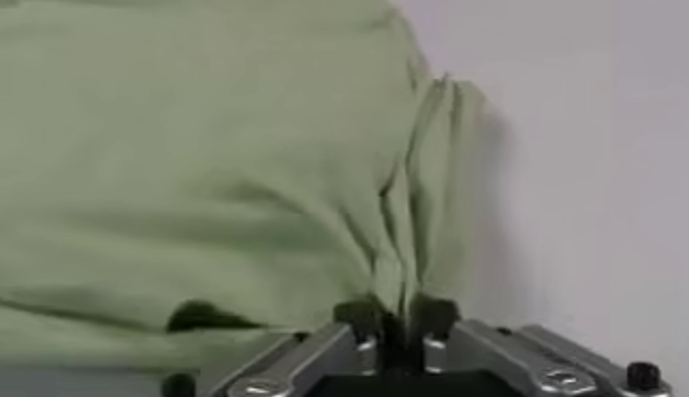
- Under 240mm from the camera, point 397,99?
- no
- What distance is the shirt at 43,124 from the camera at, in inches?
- Depth: 13.2in.
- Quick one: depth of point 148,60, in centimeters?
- 38.9cm, roughly.
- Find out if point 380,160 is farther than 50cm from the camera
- no
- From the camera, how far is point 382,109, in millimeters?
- Roughly 352mm.
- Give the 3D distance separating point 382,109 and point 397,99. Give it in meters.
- Roughly 0.014m in a straight line.
